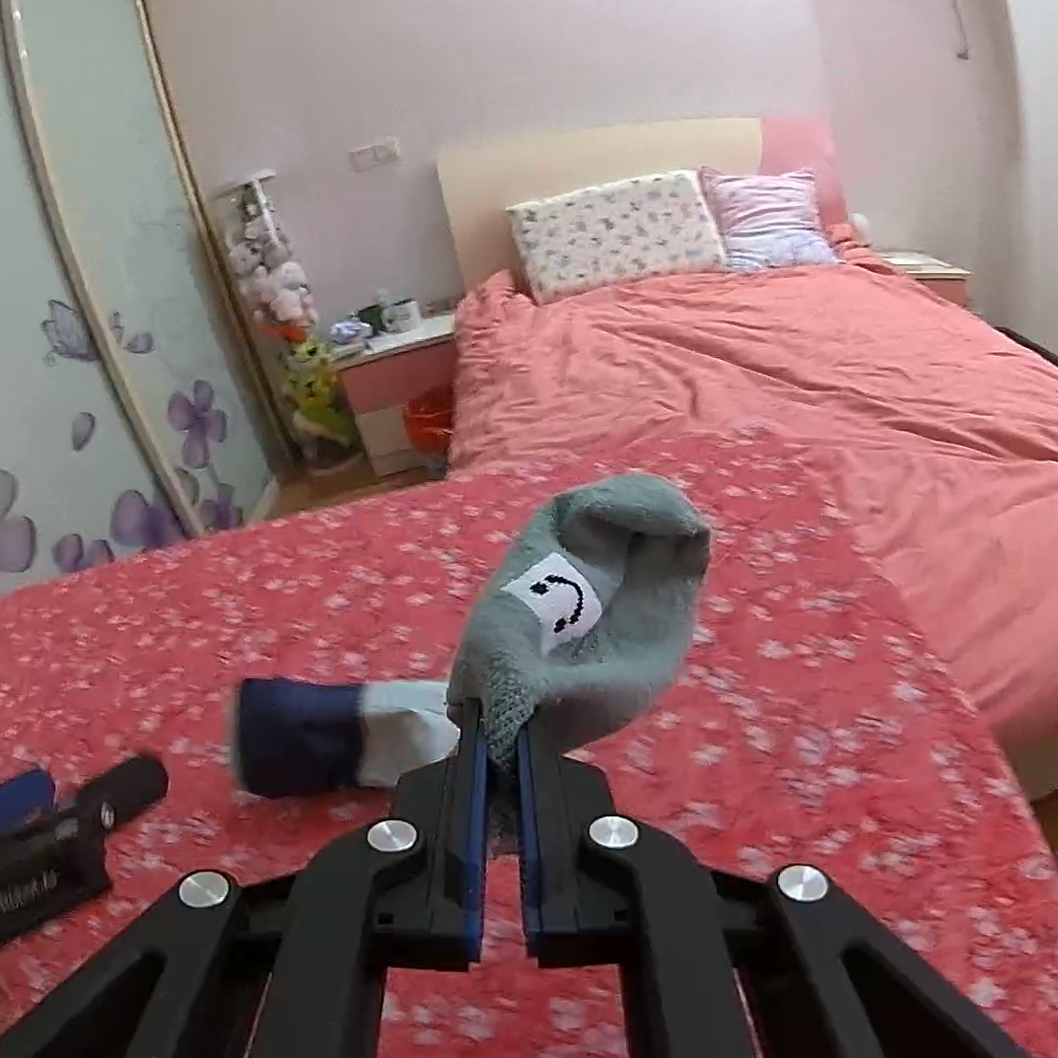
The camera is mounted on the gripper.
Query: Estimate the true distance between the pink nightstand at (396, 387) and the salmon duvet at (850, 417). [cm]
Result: Close to 142.8 cm.
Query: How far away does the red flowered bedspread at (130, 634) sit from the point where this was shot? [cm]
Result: Its depth is about 37.7 cm.
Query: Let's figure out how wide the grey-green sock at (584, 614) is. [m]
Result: Somewhere near 0.048 m.
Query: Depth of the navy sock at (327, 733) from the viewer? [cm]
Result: Estimated at 22.6 cm.
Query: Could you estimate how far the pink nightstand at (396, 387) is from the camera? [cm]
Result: The pink nightstand at (396, 387) sits about 192.2 cm away.
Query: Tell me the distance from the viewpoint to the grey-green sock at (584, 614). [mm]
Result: Approximately 137 mm.
